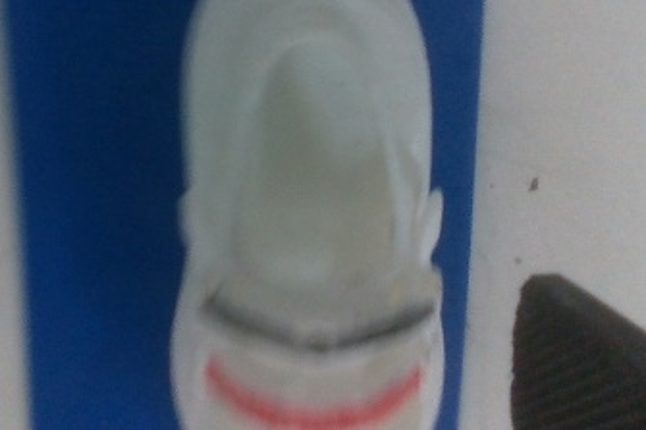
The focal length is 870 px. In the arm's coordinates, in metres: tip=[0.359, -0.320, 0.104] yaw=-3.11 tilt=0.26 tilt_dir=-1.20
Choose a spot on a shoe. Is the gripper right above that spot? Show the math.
Shoe: at (313, 149)
Going straight down, the gripper lands at: (266, 247)
Error right in the image ~ 0.010 m
Error up in the image ~ 0.019 m
Image right, in the arm's axes = (cos(yaw), sin(yaw)) = (cos(-3.11), sin(-3.11)) = (-1.000, -0.032)
Image up, in the arm's axes = (-sin(yaw), cos(yaw)) = (0.032, -1.000)
Move = error right * image right + error up * image up = 0.010 * (-1.000, -0.032) + 0.019 * (0.032, -1.000) = (-0.009, -0.019) m
Goal = tip + move = (0.359, -0.320) + (-0.009, -0.019) = (0.350, -0.339) m
Distance to move = sqrt((-0.009)**2 + (-0.019)**2) = 0.021 m
Lined up (within 0.02 m)? 0.021 >= 0.02, so no
